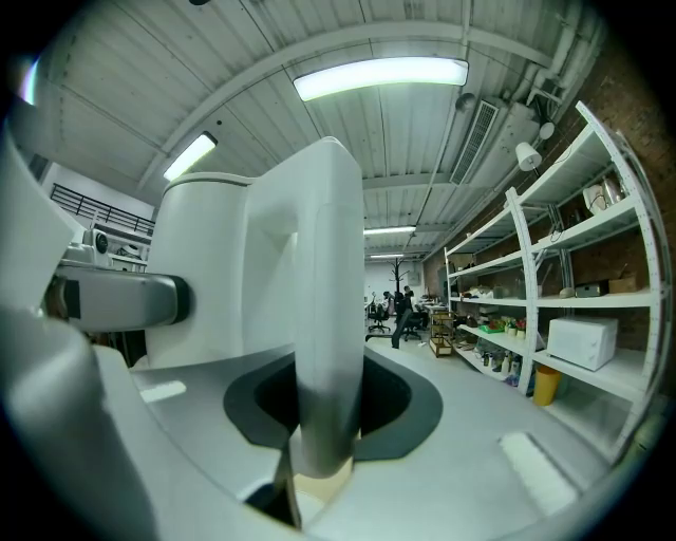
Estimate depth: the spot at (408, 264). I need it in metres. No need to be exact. about 4.83 metres
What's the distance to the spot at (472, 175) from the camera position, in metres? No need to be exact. about 1.63 metres
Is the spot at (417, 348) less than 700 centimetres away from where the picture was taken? yes
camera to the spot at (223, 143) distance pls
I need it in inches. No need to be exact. about 59 inches
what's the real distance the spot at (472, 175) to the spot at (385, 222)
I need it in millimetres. about 2391 millimetres
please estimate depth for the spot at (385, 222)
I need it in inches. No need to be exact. about 155 inches
